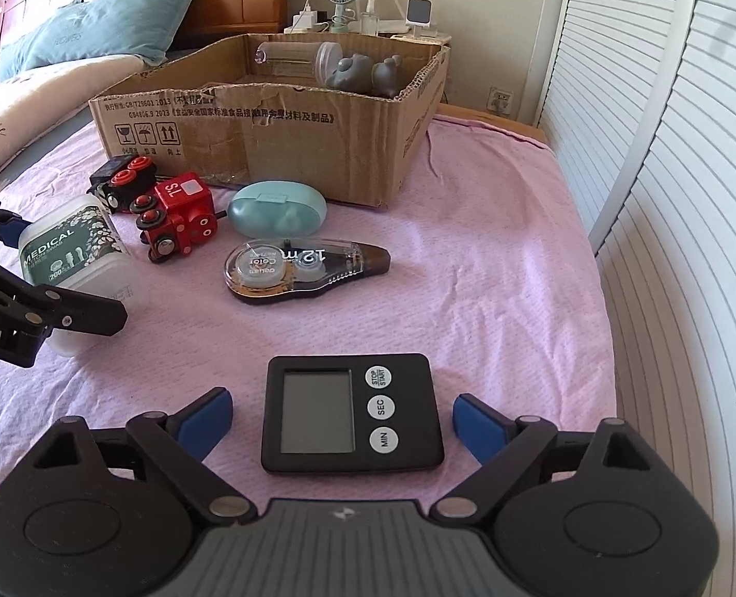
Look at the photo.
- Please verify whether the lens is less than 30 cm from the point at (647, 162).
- no
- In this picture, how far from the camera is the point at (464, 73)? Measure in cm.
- 110.7 cm
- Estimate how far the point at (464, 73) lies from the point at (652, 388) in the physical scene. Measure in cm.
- 114.6 cm
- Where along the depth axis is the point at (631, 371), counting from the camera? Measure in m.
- 0.400 m
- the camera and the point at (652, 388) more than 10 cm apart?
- yes
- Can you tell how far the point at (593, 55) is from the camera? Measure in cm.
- 64.4 cm
